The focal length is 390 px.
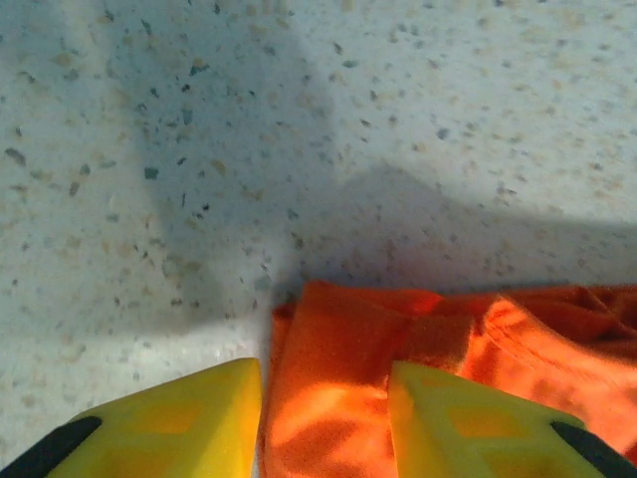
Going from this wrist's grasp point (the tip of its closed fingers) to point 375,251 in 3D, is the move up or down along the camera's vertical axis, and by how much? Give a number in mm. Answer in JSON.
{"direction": "up", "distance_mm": 31}

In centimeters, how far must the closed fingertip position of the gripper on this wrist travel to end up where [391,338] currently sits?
2.1

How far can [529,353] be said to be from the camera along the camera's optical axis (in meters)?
0.108

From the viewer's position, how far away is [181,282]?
97mm

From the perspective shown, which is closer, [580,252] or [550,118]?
[550,118]

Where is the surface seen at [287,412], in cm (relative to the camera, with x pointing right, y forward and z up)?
(-0.8, 10.5, -4.7)

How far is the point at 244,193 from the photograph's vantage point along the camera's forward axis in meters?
0.094

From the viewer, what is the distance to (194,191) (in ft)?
0.298

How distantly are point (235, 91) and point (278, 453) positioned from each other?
0.323 feet

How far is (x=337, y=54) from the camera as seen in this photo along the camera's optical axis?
8.9 centimetres

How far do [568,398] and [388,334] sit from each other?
6.3cm

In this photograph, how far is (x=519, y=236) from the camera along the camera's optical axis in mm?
123

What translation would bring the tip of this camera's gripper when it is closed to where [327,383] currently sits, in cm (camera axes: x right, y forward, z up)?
(0.1, 0.7, -0.3)

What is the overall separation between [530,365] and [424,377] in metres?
0.050

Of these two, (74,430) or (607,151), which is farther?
(607,151)

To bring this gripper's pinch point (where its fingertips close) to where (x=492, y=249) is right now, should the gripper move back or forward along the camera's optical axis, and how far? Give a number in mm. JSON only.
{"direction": "forward", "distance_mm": 29}

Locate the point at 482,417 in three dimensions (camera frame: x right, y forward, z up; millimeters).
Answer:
(30, 70, -33)

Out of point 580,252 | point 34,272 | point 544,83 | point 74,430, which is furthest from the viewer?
point 580,252

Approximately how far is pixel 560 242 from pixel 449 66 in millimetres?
74

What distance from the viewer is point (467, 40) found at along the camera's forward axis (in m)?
0.096

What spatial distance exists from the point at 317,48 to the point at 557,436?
0.286ft

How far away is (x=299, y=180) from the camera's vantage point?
3.81 inches

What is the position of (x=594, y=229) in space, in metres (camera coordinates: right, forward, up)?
(0.095, 0.132, 0.003)

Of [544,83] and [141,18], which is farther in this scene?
[544,83]

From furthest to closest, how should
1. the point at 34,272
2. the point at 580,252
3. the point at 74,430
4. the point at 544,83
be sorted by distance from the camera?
the point at 580,252 → the point at 544,83 → the point at 34,272 → the point at 74,430

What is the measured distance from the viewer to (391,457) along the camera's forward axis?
0.389 ft

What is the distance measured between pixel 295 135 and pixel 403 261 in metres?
0.049
